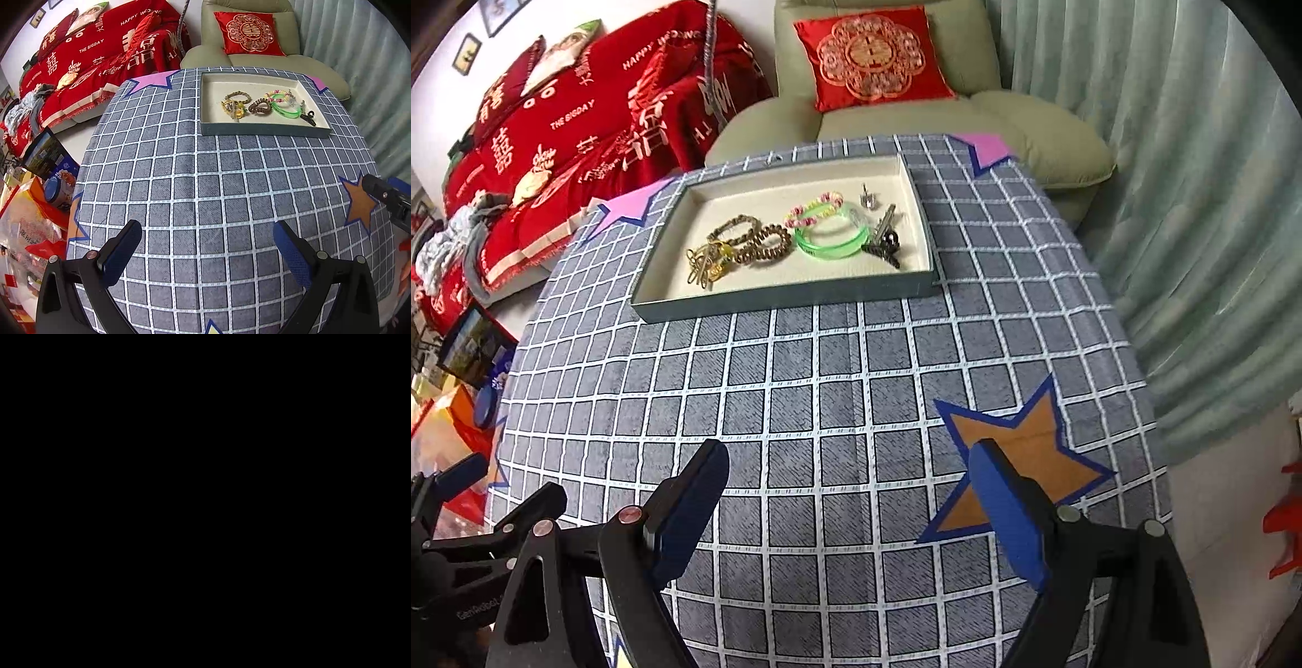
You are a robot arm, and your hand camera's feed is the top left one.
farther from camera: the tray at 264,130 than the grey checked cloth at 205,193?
yes
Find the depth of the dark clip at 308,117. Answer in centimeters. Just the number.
29.2
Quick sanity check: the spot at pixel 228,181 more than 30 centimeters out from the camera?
no
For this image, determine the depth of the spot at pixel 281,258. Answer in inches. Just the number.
7.2
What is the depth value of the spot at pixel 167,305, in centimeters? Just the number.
16.1
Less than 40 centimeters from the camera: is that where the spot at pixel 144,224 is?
yes
